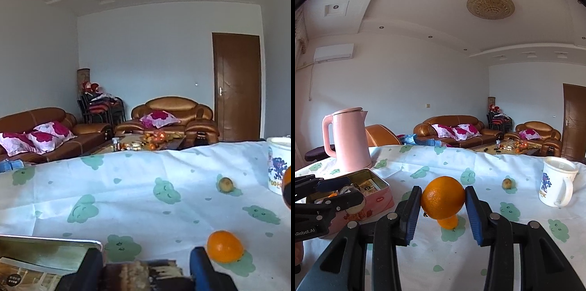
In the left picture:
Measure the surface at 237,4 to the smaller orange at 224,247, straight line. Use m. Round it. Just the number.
4.8
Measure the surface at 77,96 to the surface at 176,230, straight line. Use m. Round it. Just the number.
4.6
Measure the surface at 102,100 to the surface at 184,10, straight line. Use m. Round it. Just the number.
2.3
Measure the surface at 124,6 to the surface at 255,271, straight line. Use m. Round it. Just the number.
5.0
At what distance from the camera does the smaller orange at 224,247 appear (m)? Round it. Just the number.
0.2
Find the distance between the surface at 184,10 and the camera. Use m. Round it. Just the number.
4.0
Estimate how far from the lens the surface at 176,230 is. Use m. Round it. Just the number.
0.3
